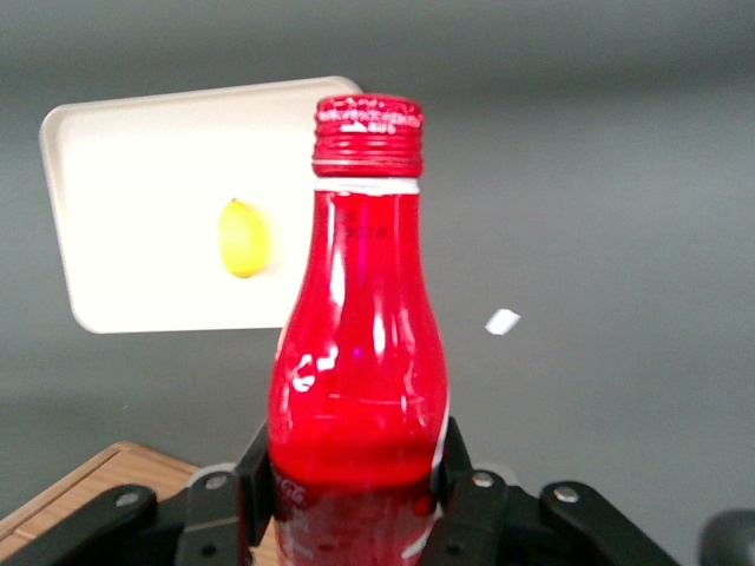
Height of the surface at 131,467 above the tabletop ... 0.036 m
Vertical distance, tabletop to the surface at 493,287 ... 0.000 m
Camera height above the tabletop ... 0.492 m
